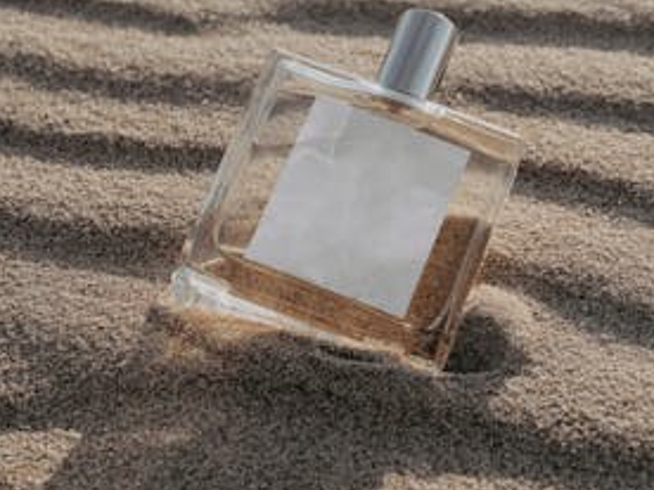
How much distance separates the camera from the perfume bottle seen at (351, 204)? Roughly is fine.
20 inches

Estimate how far from the lens the silver bottle cap seen at (418, 53) is. Roughly is fine.
20 inches

Using depth, how far is the white label seen at (358, 204) from the silver bottle cap seen at (418, 53)? Roughly is fine.
2 inches

which of the spot at (107, 67) and the spot at (380, 263) does the camera see from farther away
The spot at (107, 67)

From where this photo was taken, how far away is the spot at (515, 242)? Roughly is fine.
21 inches

In this picture, how far from the camera is the white label seen at (358, 204)? Roughly is fine.
20 inches

Check: the spot at (93, 292) nearer than 30 inches to camera? Return a boolean.
True

